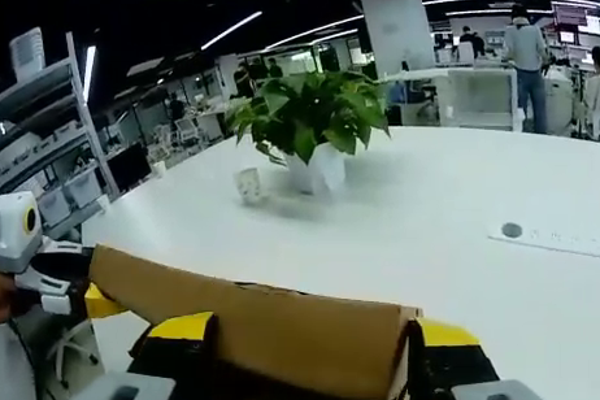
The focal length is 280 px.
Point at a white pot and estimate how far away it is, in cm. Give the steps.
Position in the image: (321, 177)
Endpoints: (289, 176), (342, 164)
Apparent size = √((342 − 289)² + (176 − 164)²) = 54 px
True size ≈ 13.8 cm
Distance from the camera = focal length × true size ÷ apparent size = 280 × 13.8 ÷ 54 = 71.6 cm
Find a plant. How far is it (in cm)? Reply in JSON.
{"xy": [299, 112], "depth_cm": 56.8}
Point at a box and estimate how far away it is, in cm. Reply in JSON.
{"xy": [313, 365], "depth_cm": 8.5}
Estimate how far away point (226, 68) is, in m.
5.741
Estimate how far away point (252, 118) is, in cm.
60.9
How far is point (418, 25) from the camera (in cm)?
434.1
